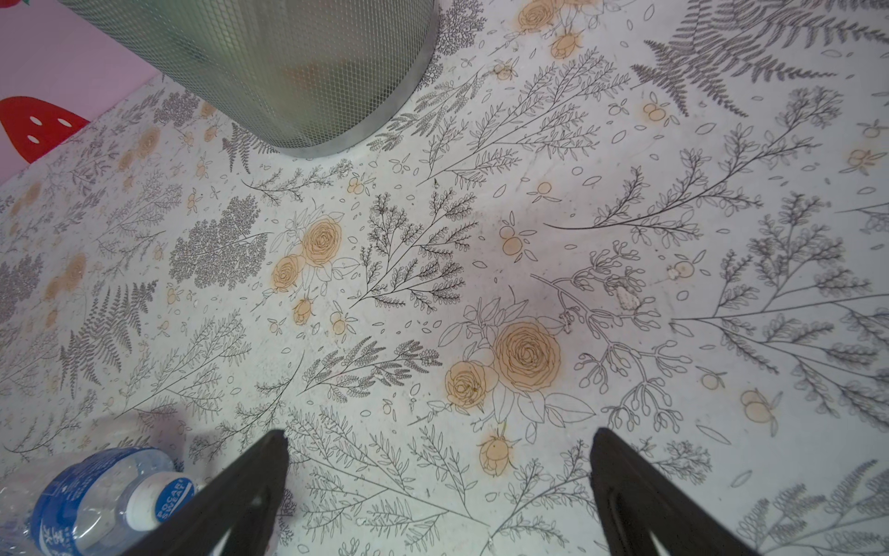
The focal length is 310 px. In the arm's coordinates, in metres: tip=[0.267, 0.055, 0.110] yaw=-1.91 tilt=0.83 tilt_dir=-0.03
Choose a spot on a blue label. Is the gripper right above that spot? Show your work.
Blue label: at (177, 493)
Spot straight below the gripper: (495, 418)
Offset right in the image ≈ -0.216 m
Offset up in the image ≈ -0.050 m
Image right, in the arm's axes = (cos(yaw), sin(yaw)) = (cos(-1.91), sin(-1.91)) = (-0.333, -0.943)
Image up, in the arm's axes = (-sin(yaw), cos(yaw)) = (0.943, -0.333)
Move = offset right × image right + offset up × image up = -0.216 × (-0.333, -0.943) + (-0.050) × (0.943, -0.333) = (0.025, 0.220) m
New position = tip + move = (0.267, 0.055) + (0.025, 0.220) = (0.292, 0.275) m
Length of the move = √(0.025² + 0.220²) = 0.221 m
Lined up (within 0.02 m)? 0.221 ≥ 0.02, so no
